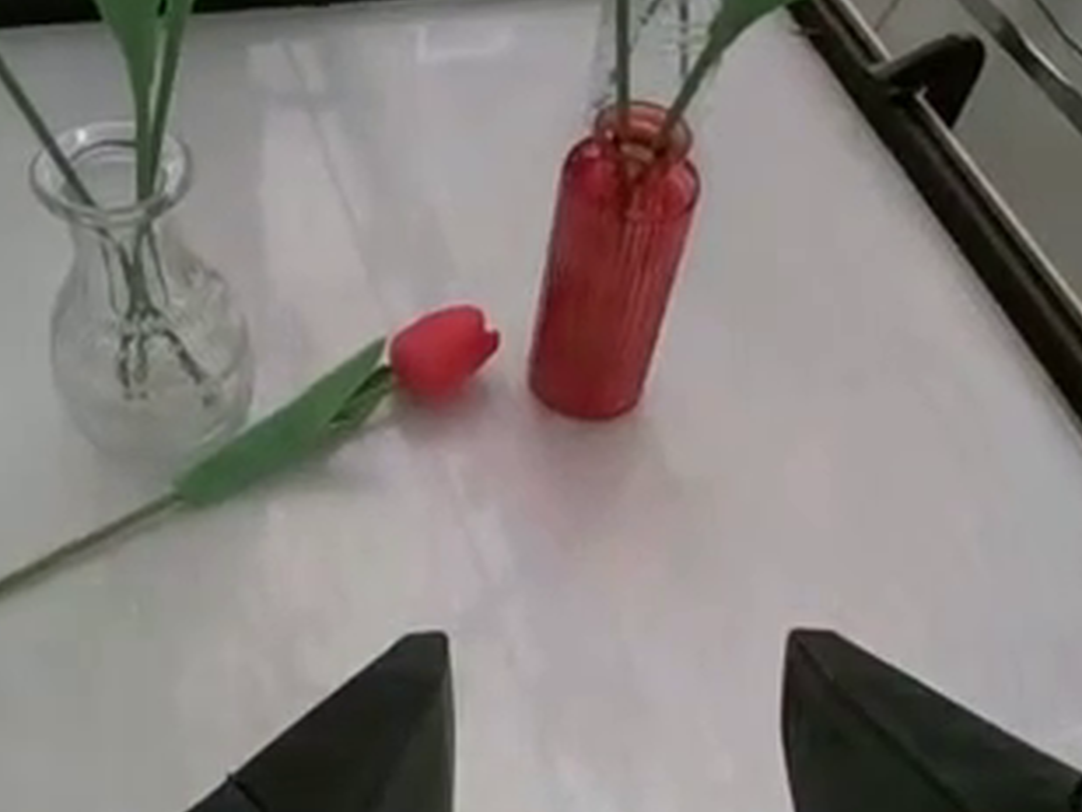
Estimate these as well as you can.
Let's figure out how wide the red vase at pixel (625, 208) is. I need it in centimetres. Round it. 5 cm.
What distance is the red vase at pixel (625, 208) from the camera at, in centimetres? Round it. 41 cm.
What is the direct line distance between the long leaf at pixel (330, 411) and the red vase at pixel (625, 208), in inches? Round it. 6 in.
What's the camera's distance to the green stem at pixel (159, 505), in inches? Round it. 18 in.
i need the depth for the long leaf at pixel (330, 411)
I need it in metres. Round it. 0.46 m.
